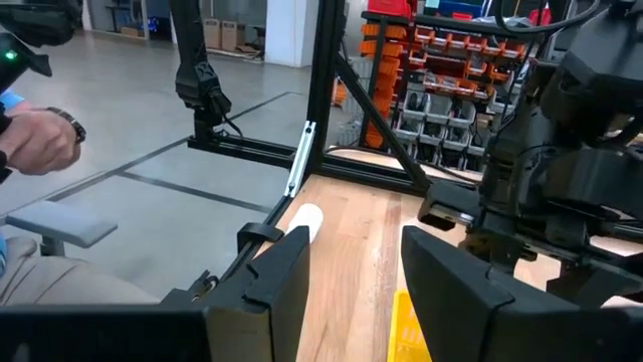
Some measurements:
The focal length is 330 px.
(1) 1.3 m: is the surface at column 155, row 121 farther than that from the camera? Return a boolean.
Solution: True
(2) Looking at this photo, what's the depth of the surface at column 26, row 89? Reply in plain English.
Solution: The surface at column 26, row 89 sits 364.7 cm from the camera.
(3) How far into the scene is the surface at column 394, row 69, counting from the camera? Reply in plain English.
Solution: Relative to the camera, the surface at column 394, row 69 sits at a depth of 232.5 cm.
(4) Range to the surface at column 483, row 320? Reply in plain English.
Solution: In this image, the depth of the surface at column 483, row 320 is roughly 6.0 cm.
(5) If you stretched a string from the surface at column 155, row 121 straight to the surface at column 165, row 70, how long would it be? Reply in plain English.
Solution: A string stretched from the surface at column 155, row 121 to the surface at column 165, row 70 would measure 232.2 cm.
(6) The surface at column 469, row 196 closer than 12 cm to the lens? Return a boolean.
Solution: False
